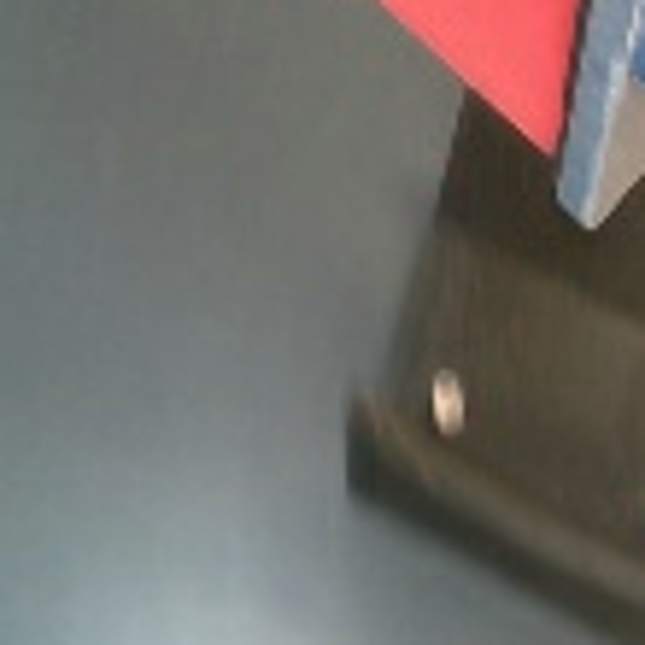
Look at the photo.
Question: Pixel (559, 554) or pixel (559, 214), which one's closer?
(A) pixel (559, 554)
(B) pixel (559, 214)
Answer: A

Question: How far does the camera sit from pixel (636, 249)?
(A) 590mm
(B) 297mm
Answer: B

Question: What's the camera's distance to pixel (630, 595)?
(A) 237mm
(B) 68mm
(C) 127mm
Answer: A

